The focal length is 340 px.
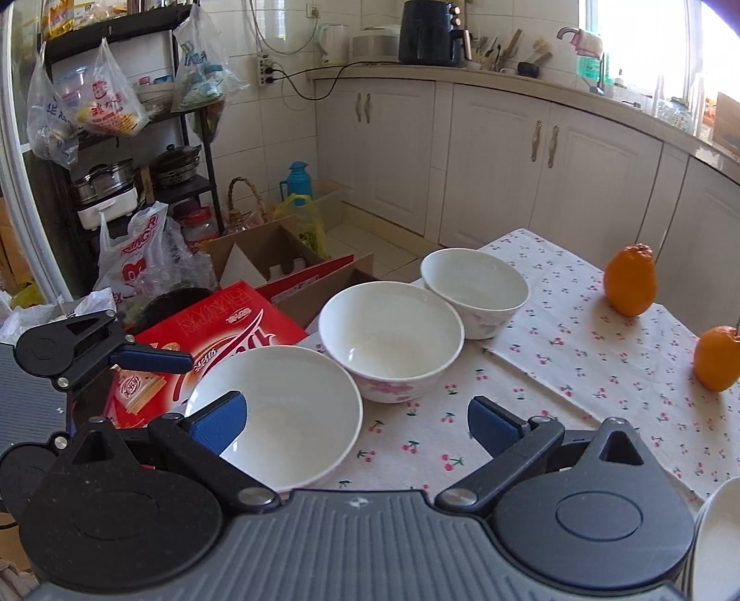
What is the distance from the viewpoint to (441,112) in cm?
110.3

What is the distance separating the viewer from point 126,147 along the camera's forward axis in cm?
109.6

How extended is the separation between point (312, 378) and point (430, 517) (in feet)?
0.622

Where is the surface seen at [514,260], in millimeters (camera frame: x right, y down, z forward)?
(220, -80, 448)

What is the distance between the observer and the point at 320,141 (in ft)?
5.643

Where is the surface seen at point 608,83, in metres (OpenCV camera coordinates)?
(1.013, -0.945, 0.866)

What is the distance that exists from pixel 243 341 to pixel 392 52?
1473 millimetres

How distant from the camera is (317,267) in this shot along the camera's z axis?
2.670ft

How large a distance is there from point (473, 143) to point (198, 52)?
100.7 centimetres

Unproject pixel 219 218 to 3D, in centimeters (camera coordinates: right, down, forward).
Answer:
(-55.7, -39.6, 126.9)

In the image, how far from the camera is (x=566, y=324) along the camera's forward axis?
344 mm

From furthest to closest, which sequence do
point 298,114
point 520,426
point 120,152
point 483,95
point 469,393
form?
point 298,114 > point 120,152 > point 483,95 > point 469,393 > point 520,426

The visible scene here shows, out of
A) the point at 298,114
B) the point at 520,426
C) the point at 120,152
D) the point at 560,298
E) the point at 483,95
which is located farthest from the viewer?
the point at 298,114

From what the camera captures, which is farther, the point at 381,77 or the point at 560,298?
the point at 381,77

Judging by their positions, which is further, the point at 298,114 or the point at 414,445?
the point at 298,114

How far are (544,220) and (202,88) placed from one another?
1.218m

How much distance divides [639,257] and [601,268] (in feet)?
2.424

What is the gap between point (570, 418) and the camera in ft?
0.818

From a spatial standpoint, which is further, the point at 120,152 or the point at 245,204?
the point at 245,204

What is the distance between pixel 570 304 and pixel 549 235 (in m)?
0.792

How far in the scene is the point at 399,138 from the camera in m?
1.321

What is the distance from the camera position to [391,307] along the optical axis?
30.2 cm

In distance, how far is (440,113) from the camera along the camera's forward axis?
1.110 meters
